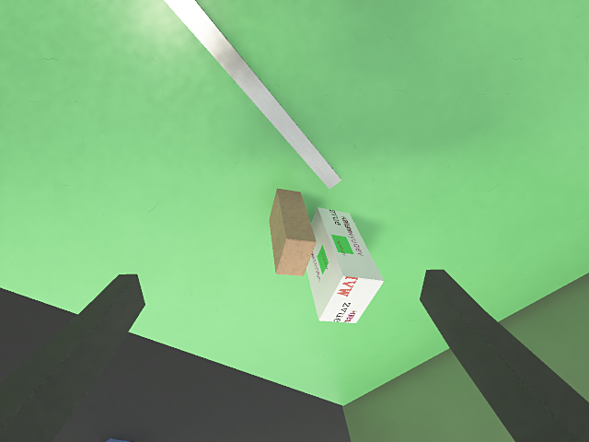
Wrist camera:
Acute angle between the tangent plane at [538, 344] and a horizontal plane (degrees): 90
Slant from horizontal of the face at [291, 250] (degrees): 0
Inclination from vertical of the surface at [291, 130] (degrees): 89
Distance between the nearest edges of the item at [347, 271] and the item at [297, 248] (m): 0.020
